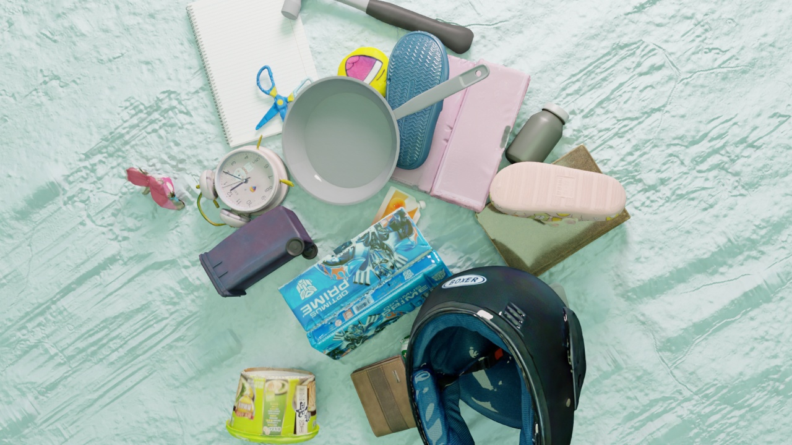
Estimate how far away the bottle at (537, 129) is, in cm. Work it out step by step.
Edge pixels: (556, 104), (512, 163)
Actual size ≈ 11.7 cm
Size in the image = √((556 − 512)² + (163 − 104)²) = 74 px
Focal length ≈ 570 px
Distance = focal length × actual size / size in the image = 570 × 11.7 / 74 = 90.1 cm
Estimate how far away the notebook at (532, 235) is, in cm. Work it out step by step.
Edge pixels: (492, 242), (601, 172)
Actual size ≈ 21.1 cm
Size in the image = √((601 − 492)² + (242 − 172)²) = 130 px
Distance = focal length × actual size / size in the image = 570 × 21.1 / 130 = 92.5 cm
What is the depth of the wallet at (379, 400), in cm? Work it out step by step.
Edge pixels: (375, 362), (399, 431)
Actual size ≈ 12.1 cm
Size in the image = √((399 − 375)² + (431 − 362)²) = 73 px
Distance = focal length × actual size / size in the image = 570 × 12.1 / 73 = 94.5 cm
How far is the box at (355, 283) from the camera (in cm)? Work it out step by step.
Edge pixels: (302, 326), (427, 242)
Actual size ≈ 23.9 cm
Size in the image = √((427 − 302)² + (326 − 242)²) = 151 px
Distance = focal length × actual size / size in the image = 570 × 23.9 / 151 = 90.2 cm
